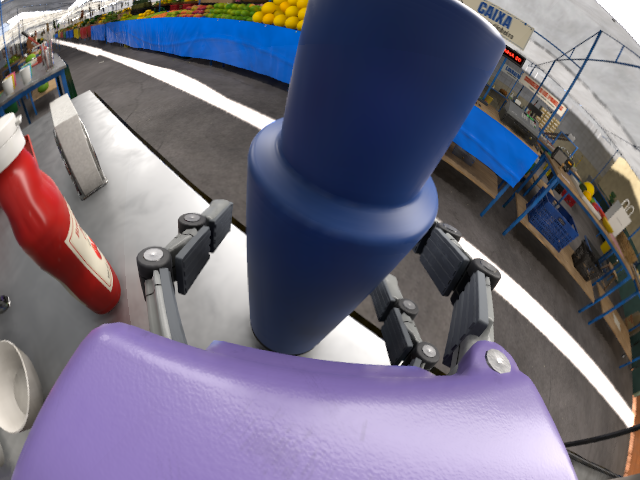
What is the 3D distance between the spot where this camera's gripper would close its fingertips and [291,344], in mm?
81

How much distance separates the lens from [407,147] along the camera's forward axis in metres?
0.055

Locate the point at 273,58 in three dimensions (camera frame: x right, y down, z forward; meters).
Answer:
(-0.544, -2.123, 2.344)

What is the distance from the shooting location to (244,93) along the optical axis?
2.438 metres

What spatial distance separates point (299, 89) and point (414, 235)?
54 millimetres

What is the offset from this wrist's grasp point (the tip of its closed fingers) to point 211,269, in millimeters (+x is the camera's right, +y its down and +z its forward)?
(-113, 30, 105)

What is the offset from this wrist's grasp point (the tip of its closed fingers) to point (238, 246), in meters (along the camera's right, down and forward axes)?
(-0.089, 0.006, 0.129)

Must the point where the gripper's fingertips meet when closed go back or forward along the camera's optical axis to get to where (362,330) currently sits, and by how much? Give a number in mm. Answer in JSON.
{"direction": "forward", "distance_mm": 105}

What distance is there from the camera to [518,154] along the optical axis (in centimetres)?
149.8

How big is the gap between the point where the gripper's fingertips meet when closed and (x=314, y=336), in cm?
6.2

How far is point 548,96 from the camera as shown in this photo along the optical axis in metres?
3.684

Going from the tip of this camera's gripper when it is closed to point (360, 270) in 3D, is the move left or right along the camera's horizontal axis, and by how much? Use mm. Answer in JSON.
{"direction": "right", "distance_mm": 18}

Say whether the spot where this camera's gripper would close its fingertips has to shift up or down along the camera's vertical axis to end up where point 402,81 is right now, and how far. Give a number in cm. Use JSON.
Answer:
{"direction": "up", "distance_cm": 3.4}

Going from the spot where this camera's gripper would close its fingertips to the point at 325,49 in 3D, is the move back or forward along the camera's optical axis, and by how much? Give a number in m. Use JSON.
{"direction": "back", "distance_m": 0.104}

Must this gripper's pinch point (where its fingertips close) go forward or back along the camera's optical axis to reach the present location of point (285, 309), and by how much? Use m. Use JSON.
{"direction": "back", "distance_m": 0.030}

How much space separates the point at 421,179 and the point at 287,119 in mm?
43

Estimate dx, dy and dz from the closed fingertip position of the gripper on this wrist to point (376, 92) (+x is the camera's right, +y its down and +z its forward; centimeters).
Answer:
(1.6, -3.2, -10.2)

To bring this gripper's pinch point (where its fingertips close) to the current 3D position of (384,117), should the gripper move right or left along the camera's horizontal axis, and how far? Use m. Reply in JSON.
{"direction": "right", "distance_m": 0.019}

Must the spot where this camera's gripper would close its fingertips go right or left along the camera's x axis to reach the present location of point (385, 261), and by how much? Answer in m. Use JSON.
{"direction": "right", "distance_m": 0.026}

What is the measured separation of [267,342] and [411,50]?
0.207 metres
